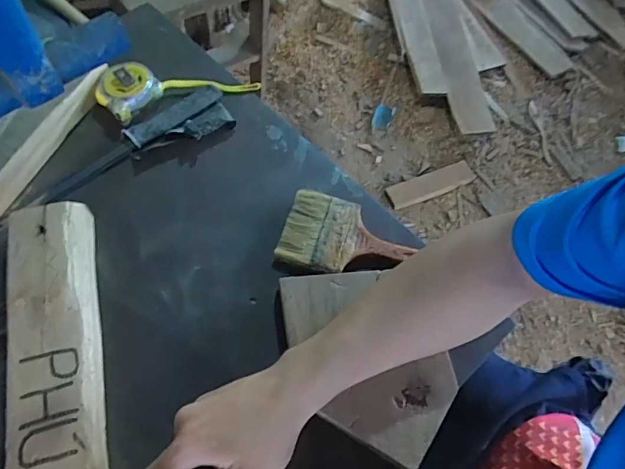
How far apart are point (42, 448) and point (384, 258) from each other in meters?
0.351

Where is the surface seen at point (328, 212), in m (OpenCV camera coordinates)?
(0.017, -0.024, 0.502)

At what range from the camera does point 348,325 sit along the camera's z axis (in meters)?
0.376

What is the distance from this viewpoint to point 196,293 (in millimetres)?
457

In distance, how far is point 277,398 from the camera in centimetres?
34.0

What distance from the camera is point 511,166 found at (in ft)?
5.100

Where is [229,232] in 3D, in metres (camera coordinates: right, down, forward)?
(-0.091, -0.003, 0.492)

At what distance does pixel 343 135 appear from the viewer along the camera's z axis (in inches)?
63.16

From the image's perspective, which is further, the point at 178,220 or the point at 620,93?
the point at 620,93

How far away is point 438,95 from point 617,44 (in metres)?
0.750

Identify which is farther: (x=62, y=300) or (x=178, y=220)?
(x=178, y=220)

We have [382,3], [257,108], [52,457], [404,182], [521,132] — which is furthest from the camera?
[382,3]

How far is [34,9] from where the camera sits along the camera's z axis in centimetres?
93.2

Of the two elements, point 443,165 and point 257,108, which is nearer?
point 257,108

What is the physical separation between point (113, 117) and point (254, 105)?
17.5cm

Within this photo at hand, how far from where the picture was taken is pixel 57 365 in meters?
0.380

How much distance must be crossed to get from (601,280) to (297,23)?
170.7cm

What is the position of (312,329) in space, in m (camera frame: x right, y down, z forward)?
(-0.001, 0.089, 0.430)

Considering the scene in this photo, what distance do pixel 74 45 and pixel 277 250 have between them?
0.878 feet

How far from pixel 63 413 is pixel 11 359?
7.1 cm

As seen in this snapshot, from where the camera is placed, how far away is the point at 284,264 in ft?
1.565

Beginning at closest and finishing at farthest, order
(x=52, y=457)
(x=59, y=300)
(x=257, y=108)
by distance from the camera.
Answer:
1. (x=52, y=457)
2. (x=59, y=300)
3. (x=257, y=108)

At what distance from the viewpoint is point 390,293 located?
0.401m
